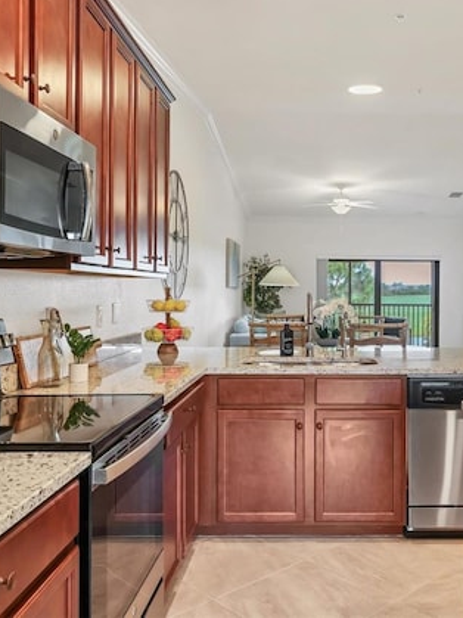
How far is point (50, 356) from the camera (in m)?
2.24
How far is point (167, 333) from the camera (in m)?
3.10
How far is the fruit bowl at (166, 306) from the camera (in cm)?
323.3
